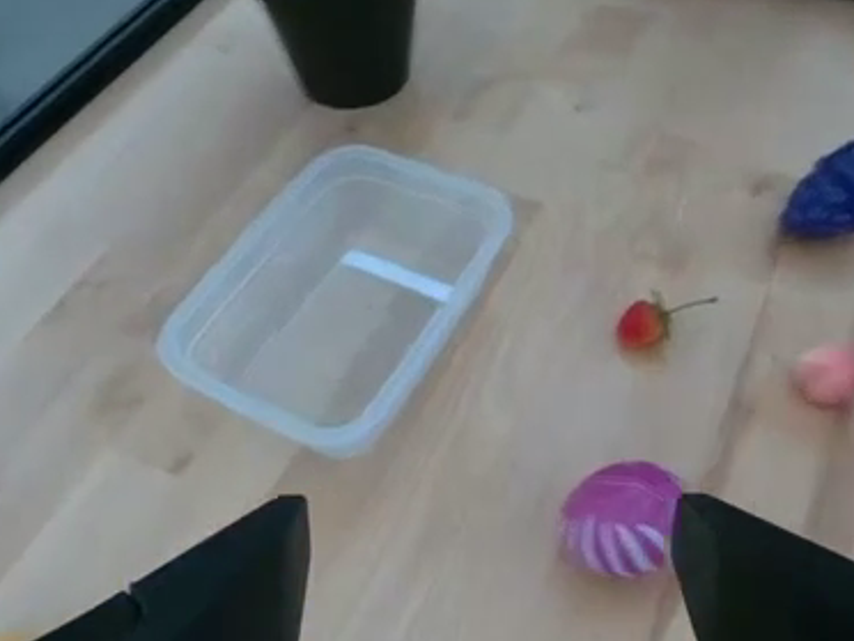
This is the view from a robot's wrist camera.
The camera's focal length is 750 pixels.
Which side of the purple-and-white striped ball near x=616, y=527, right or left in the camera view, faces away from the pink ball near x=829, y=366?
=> left
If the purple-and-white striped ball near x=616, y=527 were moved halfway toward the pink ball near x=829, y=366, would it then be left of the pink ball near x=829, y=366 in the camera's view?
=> yes
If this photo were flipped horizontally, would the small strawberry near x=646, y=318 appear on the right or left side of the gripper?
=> left
